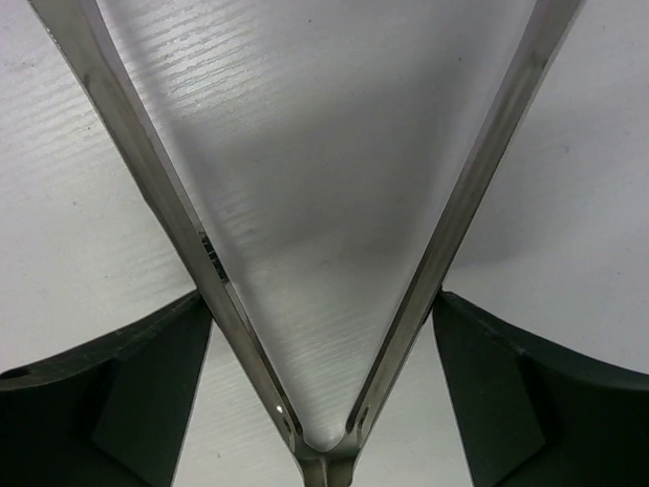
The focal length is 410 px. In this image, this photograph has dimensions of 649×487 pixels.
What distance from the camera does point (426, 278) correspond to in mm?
161

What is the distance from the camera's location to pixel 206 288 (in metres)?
0.153

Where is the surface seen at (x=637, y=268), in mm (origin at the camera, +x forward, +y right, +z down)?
(169, 128, 10)

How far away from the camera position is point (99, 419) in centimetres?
7.8

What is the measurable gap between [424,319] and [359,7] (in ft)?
0.373

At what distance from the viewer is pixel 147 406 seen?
0.323ft

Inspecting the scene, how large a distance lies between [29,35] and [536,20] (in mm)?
150

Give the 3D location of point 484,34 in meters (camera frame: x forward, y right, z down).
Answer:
(0.126, 0.049, -0.064)

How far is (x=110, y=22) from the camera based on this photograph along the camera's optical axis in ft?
0.383

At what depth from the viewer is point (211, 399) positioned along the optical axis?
0.598ft

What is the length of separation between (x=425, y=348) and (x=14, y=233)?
16.4 centimetres

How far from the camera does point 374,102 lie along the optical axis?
0.132 m

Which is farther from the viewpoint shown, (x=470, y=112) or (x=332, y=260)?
(x=332, y=260)

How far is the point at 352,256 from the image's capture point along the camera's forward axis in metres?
0.156

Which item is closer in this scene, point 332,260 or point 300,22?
point 300,22

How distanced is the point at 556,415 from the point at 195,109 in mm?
122

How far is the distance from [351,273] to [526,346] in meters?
0.077

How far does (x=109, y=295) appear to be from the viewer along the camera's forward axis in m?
0.155

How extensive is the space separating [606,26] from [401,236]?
9.2 cm

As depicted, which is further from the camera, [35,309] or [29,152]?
[35,309]

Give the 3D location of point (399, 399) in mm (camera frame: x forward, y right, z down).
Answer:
(191, 35, 72)
